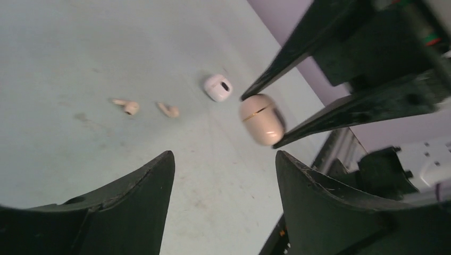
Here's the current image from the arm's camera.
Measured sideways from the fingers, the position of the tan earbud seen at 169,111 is 3.0 inches left.
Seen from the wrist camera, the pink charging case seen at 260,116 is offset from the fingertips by 1.2 inches right.
